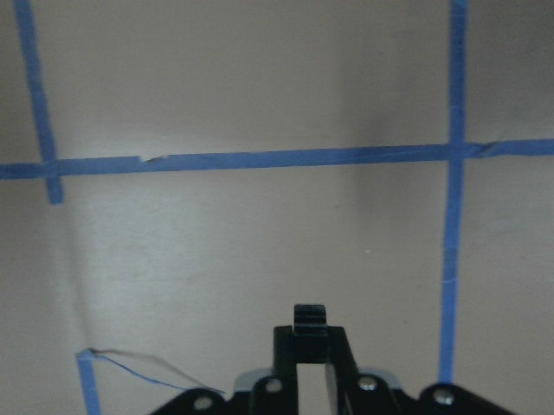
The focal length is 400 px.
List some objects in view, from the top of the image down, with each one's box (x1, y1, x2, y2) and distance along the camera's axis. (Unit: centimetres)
blue tape: [13, 0, 62, 204], 22.1 cm
blue tape: [439, 0, 467, 382], 27.3 cm
blue tape: [0, 139, 554, 180], 24.6 cm
blue tape: [76, 349, 101, 415], 27.2 cm

